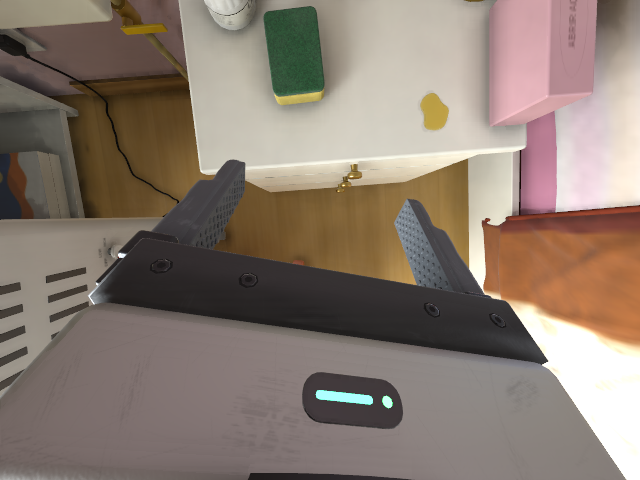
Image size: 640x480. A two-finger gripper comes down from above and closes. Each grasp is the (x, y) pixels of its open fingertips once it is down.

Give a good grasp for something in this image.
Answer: [[263, 67], [328, 59]]

